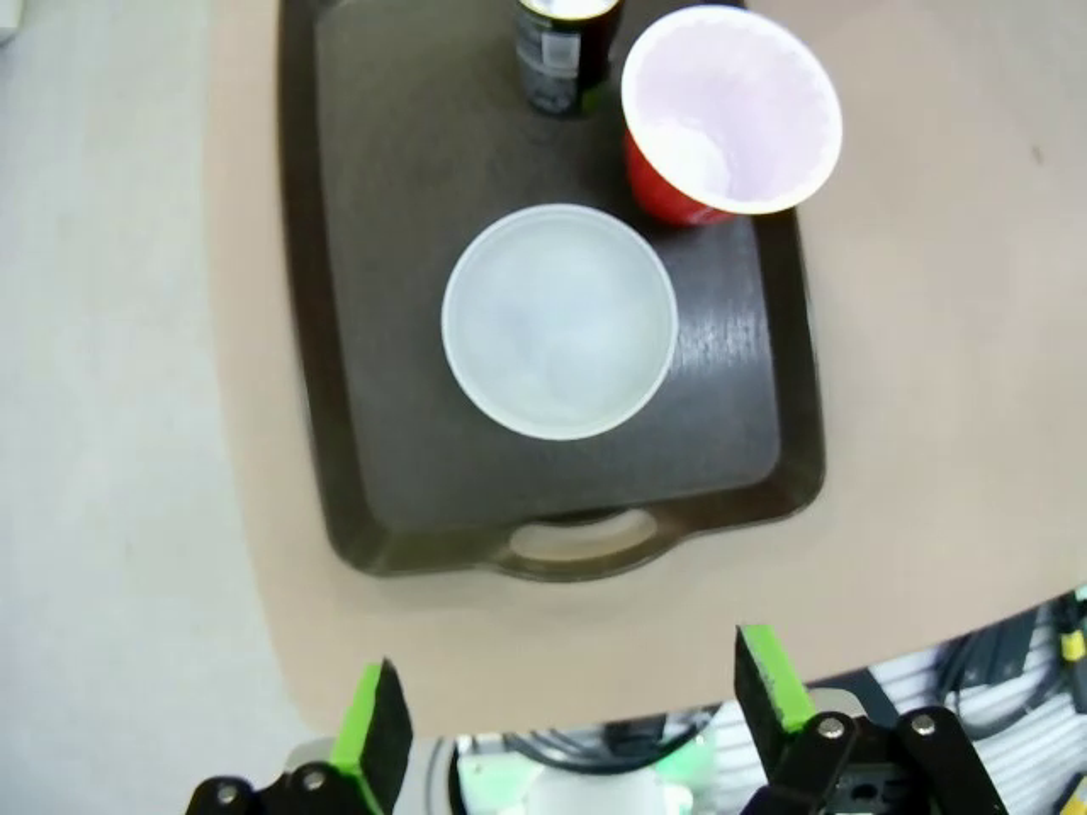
1. If this image were split down the middle into two tiles, which tile would hold the cup, right or left?
Right.
2. Someone sees this photo reflected in a mirror. Which half, right or left, should they look at to find the cup?
Left.
